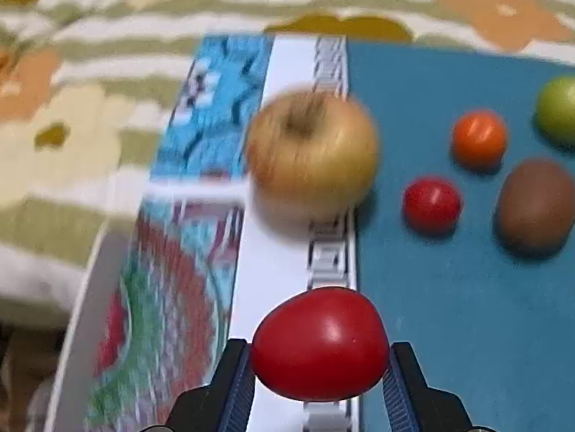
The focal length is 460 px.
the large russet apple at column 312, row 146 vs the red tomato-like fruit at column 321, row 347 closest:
the red tomato-like fruit
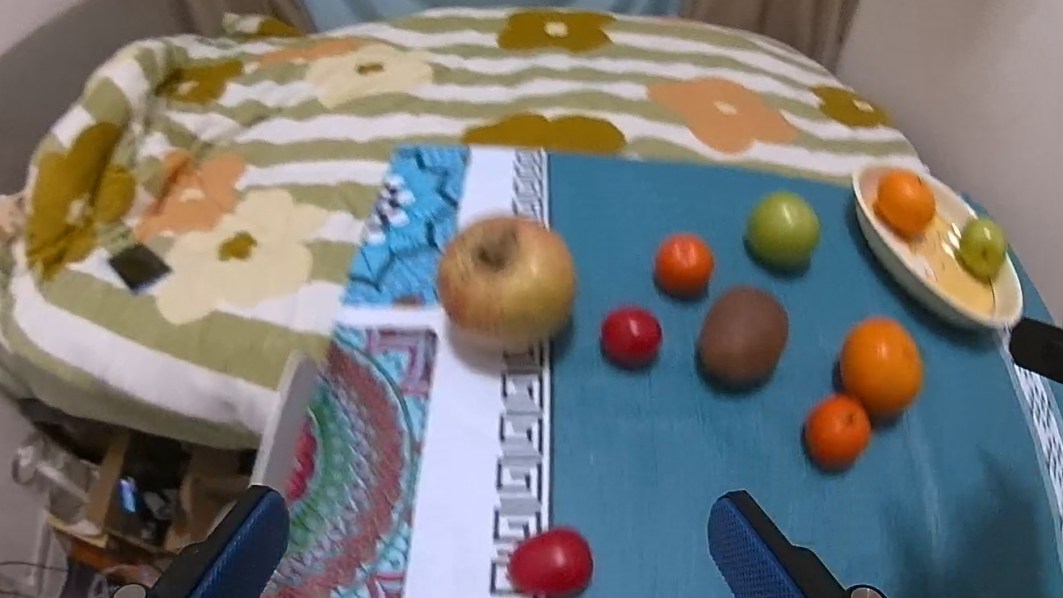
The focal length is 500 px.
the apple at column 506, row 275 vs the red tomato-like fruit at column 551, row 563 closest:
the red tomato-like fruit
